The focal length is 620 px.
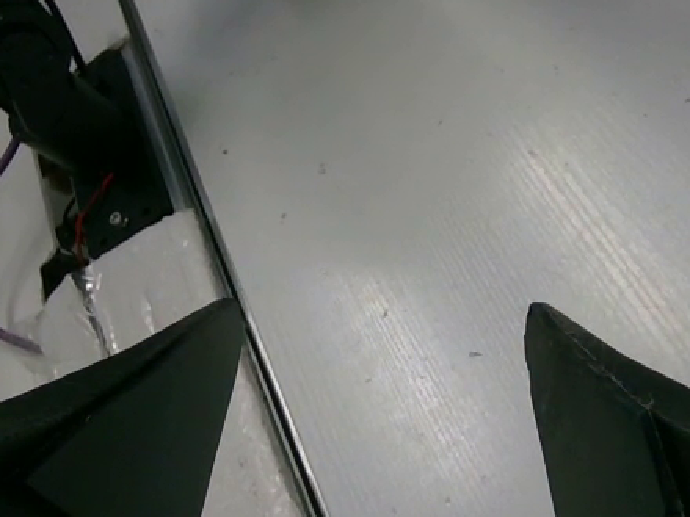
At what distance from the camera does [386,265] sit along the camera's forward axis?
1.194ft

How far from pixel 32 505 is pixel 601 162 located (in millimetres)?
318

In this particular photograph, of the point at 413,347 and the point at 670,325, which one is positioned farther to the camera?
the point at 413,347

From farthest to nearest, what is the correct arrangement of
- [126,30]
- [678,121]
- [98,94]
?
[126,30]
[98,94]
[678,121]

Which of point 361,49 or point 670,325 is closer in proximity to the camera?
point 670,325

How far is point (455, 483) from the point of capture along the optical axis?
30.3 cm

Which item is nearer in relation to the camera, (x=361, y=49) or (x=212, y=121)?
(x=361, y=49)

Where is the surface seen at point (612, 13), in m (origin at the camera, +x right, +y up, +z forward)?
(0.161, 0.149, 0.354)

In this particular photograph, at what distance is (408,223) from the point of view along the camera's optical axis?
0.37 metres

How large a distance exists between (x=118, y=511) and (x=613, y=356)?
0.08 meters

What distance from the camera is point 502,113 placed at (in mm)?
364

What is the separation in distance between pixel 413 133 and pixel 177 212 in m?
0.18

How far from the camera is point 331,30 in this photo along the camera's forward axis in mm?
455

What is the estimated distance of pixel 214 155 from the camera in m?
0.46

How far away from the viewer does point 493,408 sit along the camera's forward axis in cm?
30.7

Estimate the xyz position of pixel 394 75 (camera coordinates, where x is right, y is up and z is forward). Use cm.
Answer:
(3.4, 12.4, 41.3)

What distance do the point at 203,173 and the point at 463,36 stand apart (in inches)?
8.30

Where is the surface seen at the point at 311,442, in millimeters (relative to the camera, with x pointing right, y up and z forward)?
(-18, -101, 346)

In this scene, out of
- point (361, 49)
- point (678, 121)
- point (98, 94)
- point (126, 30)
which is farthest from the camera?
point (126, 30)

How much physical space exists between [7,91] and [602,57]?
37.1 centimetres

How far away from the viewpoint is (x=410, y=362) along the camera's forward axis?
336 millimetres

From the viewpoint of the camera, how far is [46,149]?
0.45m

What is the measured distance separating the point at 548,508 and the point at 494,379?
6.5 cm
